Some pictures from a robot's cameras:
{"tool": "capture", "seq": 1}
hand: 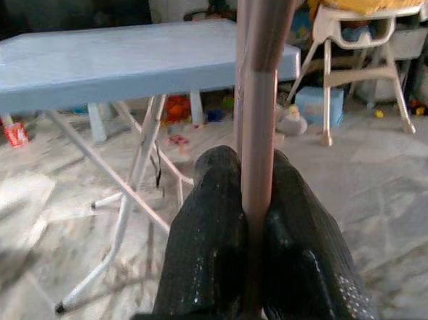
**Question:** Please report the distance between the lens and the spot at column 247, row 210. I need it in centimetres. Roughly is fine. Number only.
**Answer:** 6

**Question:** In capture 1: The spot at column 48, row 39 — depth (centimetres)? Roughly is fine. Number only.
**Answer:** 80

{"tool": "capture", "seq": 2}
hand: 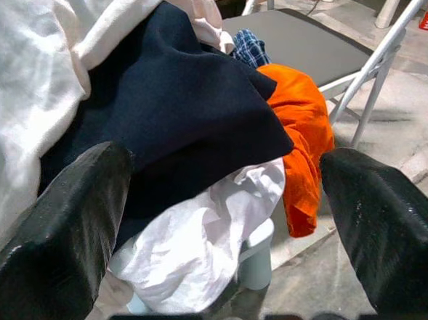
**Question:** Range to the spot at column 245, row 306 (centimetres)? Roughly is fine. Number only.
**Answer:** 75

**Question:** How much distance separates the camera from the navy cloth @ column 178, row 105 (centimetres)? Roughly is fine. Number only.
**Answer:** 18

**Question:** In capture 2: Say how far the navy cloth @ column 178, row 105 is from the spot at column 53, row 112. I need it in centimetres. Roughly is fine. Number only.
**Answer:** 7

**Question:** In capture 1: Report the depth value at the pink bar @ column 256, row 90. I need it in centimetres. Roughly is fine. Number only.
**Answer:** 6

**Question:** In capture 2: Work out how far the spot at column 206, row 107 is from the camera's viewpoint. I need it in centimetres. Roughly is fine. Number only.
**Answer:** 19

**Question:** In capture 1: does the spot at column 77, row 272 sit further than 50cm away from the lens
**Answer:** yes

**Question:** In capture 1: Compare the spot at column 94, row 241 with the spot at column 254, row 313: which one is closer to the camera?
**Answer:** spot at column 254, row 313

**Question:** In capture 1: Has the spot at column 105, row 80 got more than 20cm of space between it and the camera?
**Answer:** yes

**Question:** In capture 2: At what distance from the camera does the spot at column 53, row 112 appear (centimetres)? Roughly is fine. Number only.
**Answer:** 16

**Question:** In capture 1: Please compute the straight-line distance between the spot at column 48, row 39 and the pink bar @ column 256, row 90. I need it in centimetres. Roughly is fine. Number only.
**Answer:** 94

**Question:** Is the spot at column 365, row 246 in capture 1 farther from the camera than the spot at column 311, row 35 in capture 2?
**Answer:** yes

